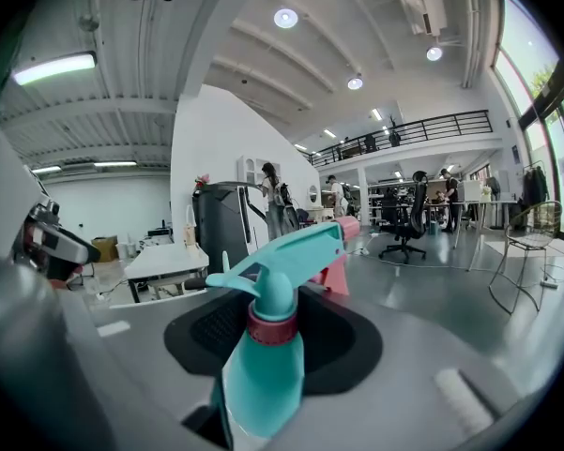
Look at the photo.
Q: Say the depth of pixel (344, 98). [m] Tell me briefly.
A: About 4.26m from the camera.
Q: Farther one, pixel (208, 149) or pixel (243, 171)? Answer in a sentence.
A: That would be pixel (243, 171).
Q: What distance separates pixel (243, 117) from the camera? [m] Answer in a sentence.
A: The depth is 2.52m.
Q: what depth is pixel (237, 183) at
[m] Answer in a sentence.
A: Its depth is about 1.32m.
Q: I'd like the distance from the camera to pixel (275, 220). [m] Answer in a sentence.
A: It's about 2.28m away.
Q: What depth does the camera see pixel (239, 231) at? [m] Tell me briefly.
A: About 1.30m.
